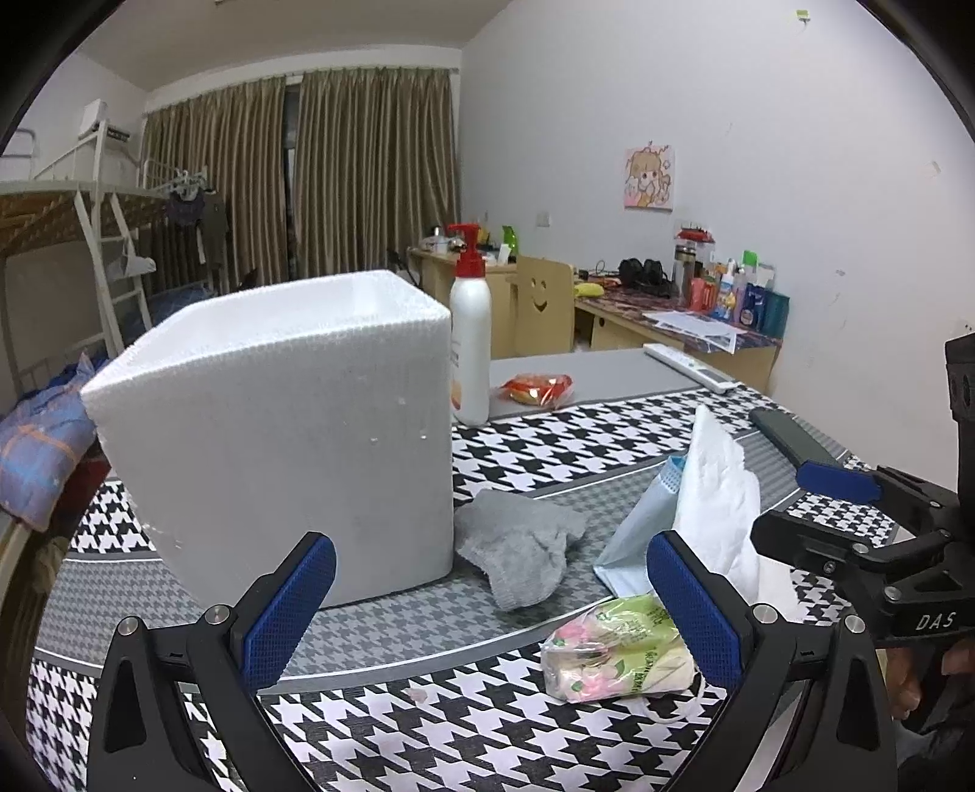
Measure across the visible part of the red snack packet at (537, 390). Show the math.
Physical span ≈ 8.3 cm
Opposite edges: (500, 389), (571, 392)
Apparent span = √((571 - 500)² + (392 - 389)²) = 71 px
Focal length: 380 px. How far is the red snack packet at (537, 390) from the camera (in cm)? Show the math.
Depth = focal length · physical span / apparent span = 380 · 8.3 / 71 = 44.4 cm
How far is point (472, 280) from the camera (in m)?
0.34
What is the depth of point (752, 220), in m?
0.91
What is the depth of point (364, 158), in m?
2.72
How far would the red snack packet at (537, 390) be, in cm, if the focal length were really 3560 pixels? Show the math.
Depth = focal length · physical span / apparent span = 3560 · 8.3 / 71 = 416.2 cm
